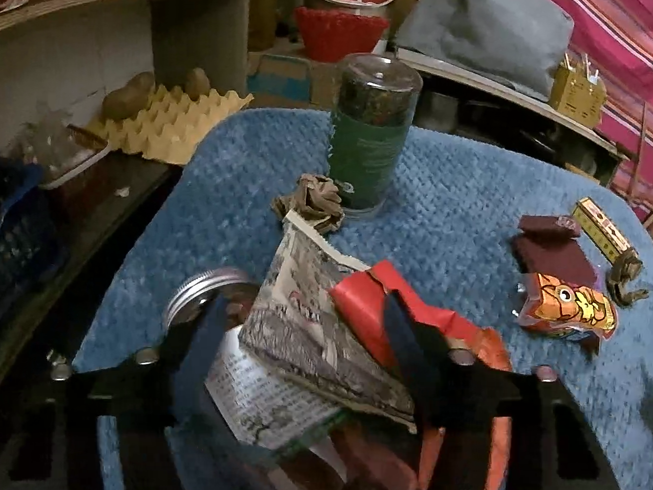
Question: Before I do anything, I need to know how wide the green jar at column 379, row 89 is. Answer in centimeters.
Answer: About 5.2 centimeters, judging by the image.

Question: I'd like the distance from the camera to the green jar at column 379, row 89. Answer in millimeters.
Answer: It's about 171 millimeters away.

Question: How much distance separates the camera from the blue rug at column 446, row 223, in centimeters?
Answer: Looks like 26.2 centimeters.

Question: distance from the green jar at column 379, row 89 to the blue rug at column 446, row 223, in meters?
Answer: Approximately 0.148 meters.

